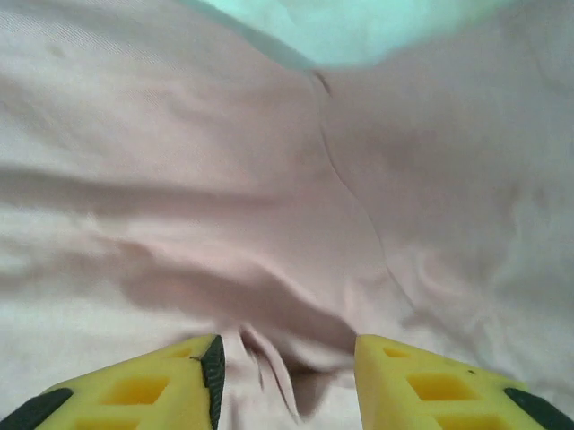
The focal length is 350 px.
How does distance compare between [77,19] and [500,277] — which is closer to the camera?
[77,19]

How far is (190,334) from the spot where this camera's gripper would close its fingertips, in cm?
7.5

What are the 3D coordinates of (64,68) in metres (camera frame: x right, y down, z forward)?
(-0.092, -0.062, 0.144)

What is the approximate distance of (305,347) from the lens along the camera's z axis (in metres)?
0.160

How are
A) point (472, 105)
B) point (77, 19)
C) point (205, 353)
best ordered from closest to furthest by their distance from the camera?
point (205, 353) → point (77, 19) → point (472, 105)

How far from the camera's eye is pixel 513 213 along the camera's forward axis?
0.174 meters

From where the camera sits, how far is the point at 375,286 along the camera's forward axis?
169 millimetres

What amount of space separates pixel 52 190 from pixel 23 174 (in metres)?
0.013

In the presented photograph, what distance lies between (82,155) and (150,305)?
0.228ft

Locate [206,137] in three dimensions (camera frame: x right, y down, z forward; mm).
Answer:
(-35, -35, 154)

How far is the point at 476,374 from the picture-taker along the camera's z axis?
69mm

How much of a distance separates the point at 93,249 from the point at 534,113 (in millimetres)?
213

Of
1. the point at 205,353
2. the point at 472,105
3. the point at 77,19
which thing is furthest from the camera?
the point at 472,105

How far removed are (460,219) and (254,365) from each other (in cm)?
11.9

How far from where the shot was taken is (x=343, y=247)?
16.6cm

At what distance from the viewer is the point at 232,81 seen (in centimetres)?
15.3

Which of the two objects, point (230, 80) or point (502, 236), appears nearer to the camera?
point (230, 80)

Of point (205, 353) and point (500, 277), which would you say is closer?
point (205, 353)

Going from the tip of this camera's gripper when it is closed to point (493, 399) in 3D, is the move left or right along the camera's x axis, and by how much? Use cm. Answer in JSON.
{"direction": "right", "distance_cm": 3.5}

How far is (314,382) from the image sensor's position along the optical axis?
16.6 centimetres

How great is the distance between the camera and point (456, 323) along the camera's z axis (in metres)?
0.177

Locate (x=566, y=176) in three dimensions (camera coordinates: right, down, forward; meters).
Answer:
(0.140, -0.022, 0.175)

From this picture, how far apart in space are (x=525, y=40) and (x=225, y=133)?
14.8 centimetres

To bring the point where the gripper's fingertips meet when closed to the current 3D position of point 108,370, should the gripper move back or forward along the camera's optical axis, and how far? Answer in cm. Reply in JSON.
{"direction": "back", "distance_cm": 2.2}

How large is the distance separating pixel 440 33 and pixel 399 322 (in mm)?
138

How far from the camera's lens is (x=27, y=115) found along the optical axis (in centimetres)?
14.4

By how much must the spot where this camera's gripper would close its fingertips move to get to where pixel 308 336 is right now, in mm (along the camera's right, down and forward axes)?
(9, 18, 65)
